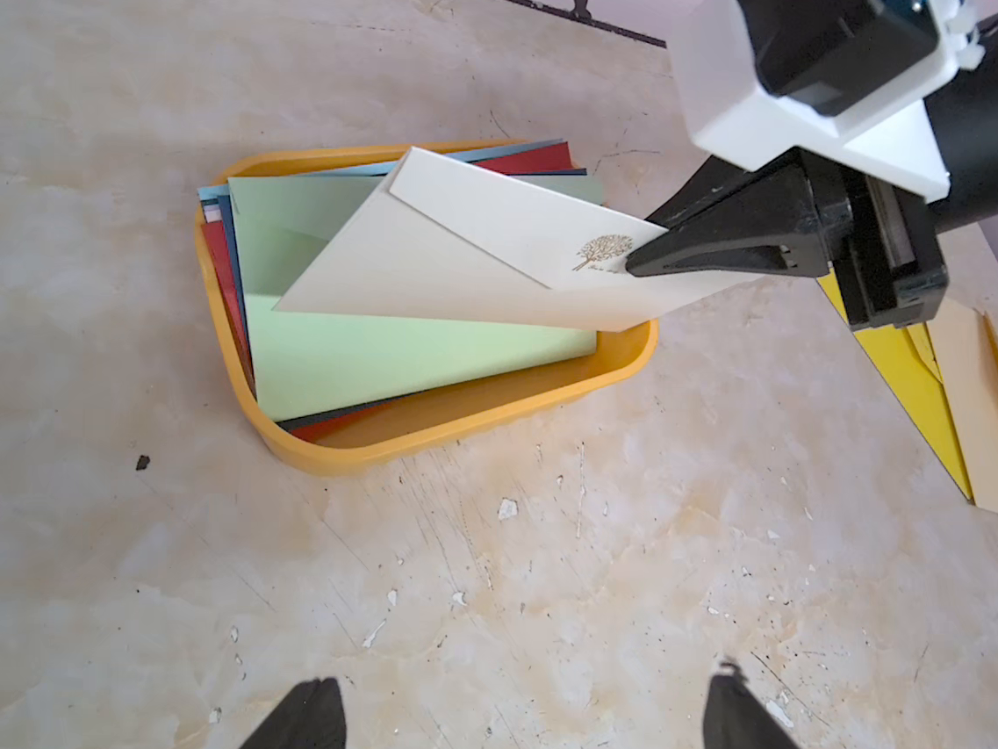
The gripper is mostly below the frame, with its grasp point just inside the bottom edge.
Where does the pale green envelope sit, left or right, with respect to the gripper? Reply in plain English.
From what I can see, left.
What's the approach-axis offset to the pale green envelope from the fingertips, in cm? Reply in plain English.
20.4 cm in the pointing direction.
